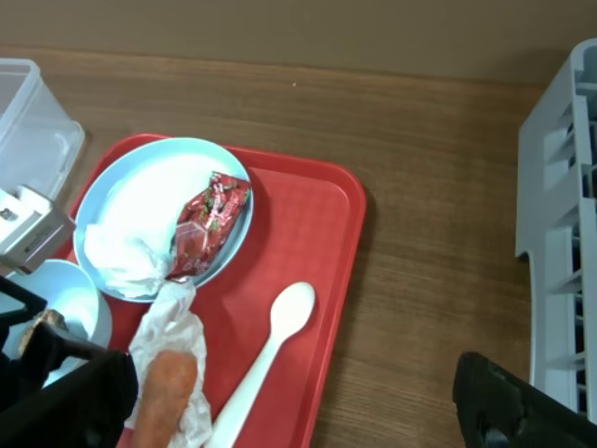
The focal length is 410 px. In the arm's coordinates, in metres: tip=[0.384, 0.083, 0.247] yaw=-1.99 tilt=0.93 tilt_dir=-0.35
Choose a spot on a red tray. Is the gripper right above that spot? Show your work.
Red tray: pixel (300, 246)
Spot straight below the gripper: (322, 421)
Error right in the picture ≈ -0.016 m
Error up in the picture ≈ 0.149 m
Picture right, in the arm's axes = (cos(yaw), sin(yaw)) = (cos(-1.99), sin(-1.99)) = (-0.407, -0.913)
Picture up, in the arm's axes = (-sin(yaw), cos(yaw)) = (0.913, -0.407)
Move = error right × picture right + error up × picture up = -0.016 × (-0.407, -0.913) + 0.149 × (0.913, -0.407) = (0.143, -0.046) m
New position = tip + move = (0.384, 0.083) + (0.143, -0.046) = (0.527, 0.037) m
Distance to move = √(0.143² + (-0.046)²) = 0.150 m
Lined up (within 0.02 m)? 0.150 ≥ 0.02, so no
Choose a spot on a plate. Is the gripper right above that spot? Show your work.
Plate: pixel (138, 195)
Spot straight below the gripper: (322, 421)
Error right in the picture ≈ -0.190 m
Error up in the picture ≈ 0.218 m
Picture right, in the arm's axes = (cos(yaw), sin(yaw)) = (cos(-1.99), sin(-1.99)) = (-0.407, -0.913)
Picture up, in the arm's axes = (-sin(yaw), cos(yaw)) = (0.913, -0.407)
Move = error right × picture right + error up × picture up = -0.190 × (-0.407, -0.913) + 0.218 × (0.913, -0.407) = (0.276, 0.085) m
New position = tip + move = (0.384, 0.083) + (0.276, 0.085) = (0.660, 0.168) m
Distance to move = √(0.276² + 0.085²) = 0.289 m
Lined up (within 0.02 m)? 0.289 ≥ 0.02, so no
